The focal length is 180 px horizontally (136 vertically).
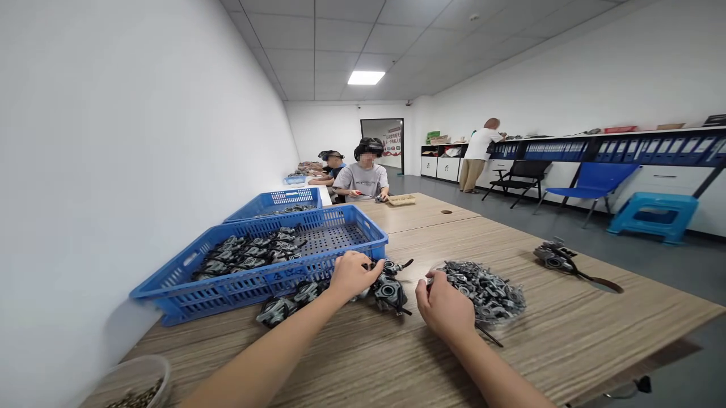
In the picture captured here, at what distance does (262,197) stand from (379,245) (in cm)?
109.6

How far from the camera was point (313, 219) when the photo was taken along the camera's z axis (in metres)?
0.899

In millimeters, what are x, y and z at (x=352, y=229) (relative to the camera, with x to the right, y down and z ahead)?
(-69, 167, 842)

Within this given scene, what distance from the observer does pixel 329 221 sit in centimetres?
91.5

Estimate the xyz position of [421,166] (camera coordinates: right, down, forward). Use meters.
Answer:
(1.788, -1.565, 5.832)

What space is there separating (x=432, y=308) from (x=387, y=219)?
2.257ft

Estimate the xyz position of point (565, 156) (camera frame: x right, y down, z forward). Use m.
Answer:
(2.861, -0.884, 2.570)

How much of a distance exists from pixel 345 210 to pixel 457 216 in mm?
582

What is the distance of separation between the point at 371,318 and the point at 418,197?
3.344ft

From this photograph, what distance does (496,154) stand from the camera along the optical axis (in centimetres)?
337.1

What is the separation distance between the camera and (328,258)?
49.1cm

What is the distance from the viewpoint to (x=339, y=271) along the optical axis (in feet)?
1.270

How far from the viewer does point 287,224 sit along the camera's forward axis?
817 millimetres

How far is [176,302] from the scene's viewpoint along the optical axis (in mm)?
418

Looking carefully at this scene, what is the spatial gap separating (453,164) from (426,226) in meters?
4.416

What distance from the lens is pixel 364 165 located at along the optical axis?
1.587 m

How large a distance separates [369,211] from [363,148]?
2.385 feet

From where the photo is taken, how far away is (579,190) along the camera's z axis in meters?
2.567
